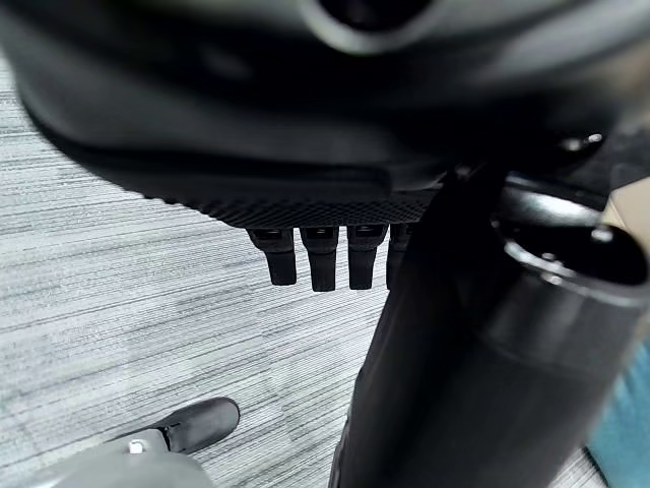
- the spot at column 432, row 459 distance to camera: 6 cm.
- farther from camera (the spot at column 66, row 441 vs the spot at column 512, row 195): The spot at column 66, row 441.
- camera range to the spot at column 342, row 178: 7 cm.
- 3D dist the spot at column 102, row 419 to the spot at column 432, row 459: 61 cm.
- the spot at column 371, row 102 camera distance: 5 cm.
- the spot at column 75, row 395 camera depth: 47 cm.
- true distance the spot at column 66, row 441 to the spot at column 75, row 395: 6 cm.
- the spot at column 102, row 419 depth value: 48 cm.
